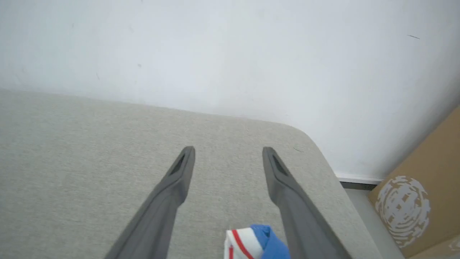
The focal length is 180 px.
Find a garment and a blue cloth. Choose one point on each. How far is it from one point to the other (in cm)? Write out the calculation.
Garment: pixel (253, 243), depth ~ 15.4 cm
Blue cloth: pixel (275, 248), depth ~ 15.1 cm
Offset across the image ~ 1.9 cm
Depth offset = 15.4 - 15.1 = 0.3 cm
Straight-line distance = sqrt(offset across the image**2 + depth offset**2) = sqrt(1.9**2 + 0.3**2) = 1.9 cm
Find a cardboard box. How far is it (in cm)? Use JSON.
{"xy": [414, 199], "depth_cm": 55.7}
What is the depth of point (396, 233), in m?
0.595
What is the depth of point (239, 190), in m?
0.241
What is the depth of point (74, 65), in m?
0.479
